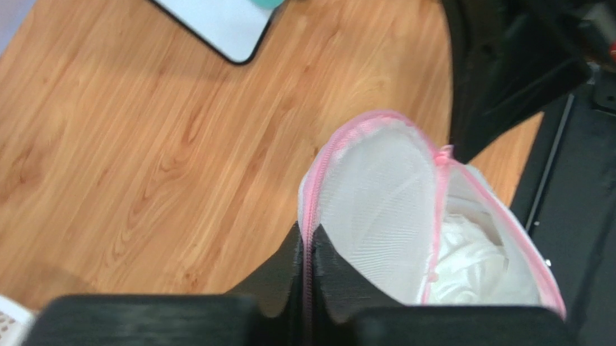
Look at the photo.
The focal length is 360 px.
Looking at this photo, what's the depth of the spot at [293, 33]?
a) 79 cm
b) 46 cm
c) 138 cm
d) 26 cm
b) 46 cm
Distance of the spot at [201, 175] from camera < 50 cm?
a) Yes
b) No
a) Yes
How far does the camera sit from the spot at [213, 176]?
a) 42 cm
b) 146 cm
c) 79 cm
a) 42 cm
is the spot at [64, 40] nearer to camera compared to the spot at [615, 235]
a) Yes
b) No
b) No
